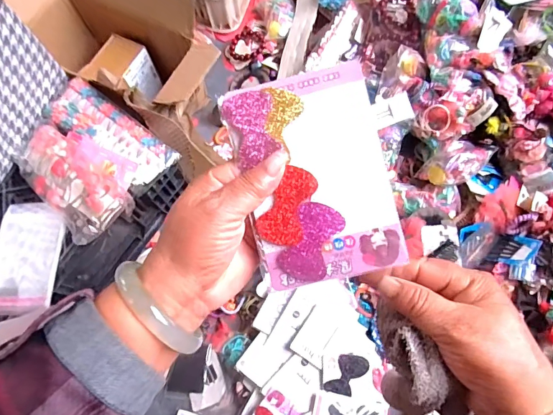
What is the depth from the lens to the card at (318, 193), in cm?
27.3
